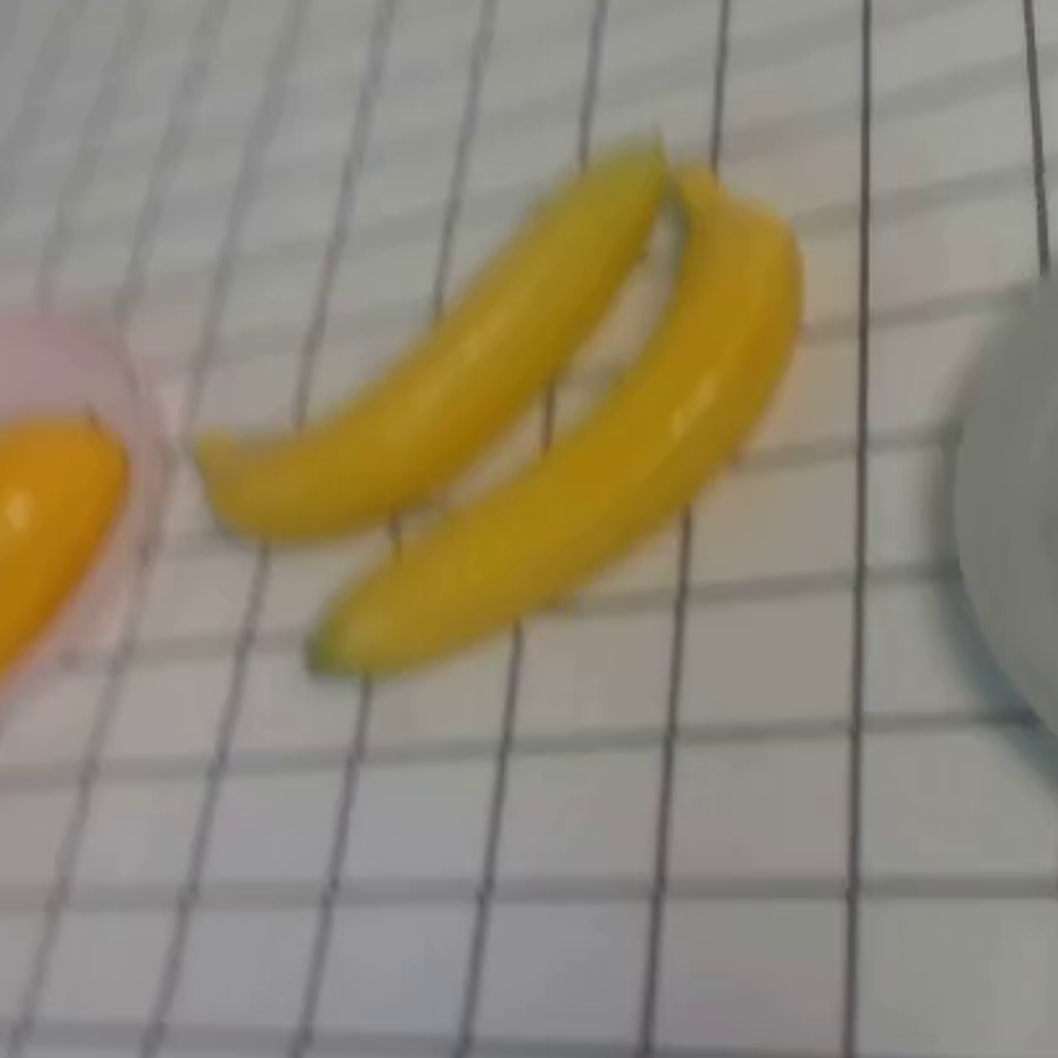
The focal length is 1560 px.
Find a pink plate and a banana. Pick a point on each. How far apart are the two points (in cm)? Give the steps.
Pink plate: pixel (24, 366), depth ~ 60.2 cm
Banana: pixel (329, 477), depth ~ 46.7 cm
Offset in the image plane ~ 14.6 cm
Depth offset = 60.2 - 46.7 = 13.5 cm
Straight-line distance = sqrt(offset in the image plane**2 + depth offset**2) = sqrt(14.6**2 + 13.5**2) = 19.9 cm
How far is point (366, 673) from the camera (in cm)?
44.3
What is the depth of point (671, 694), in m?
0.406
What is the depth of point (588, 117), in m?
0.528
